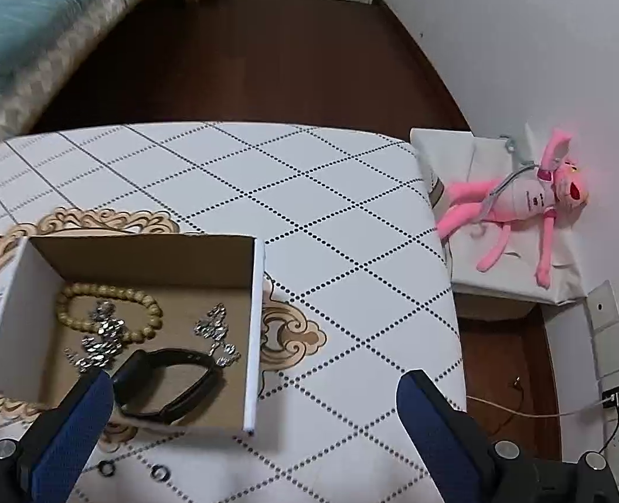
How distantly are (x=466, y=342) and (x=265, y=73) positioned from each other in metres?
1.104

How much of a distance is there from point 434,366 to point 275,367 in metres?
0.124

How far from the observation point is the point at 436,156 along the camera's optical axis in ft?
2.492

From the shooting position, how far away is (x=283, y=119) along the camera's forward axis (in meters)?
1.082

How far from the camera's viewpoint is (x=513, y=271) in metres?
0.629

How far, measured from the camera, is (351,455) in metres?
0.223

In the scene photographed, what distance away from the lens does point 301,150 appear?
1.214 feet

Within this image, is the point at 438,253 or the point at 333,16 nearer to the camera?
the point at 438,253

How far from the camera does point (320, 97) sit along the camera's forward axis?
1.171 meters

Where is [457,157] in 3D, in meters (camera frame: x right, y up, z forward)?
(0.343, 0.214, 0.761)

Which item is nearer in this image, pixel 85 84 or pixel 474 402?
pixel 474 402

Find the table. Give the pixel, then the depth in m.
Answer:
[345,237], 0.318 m

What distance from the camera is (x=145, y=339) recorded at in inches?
9.62

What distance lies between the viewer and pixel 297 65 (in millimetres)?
1276

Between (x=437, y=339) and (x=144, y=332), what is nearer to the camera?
(x=144, y=332)

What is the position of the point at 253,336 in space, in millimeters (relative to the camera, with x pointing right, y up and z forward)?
(-29, -46, 188)

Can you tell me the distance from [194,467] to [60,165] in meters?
0.345

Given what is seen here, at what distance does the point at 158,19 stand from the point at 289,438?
198.5 centimetres
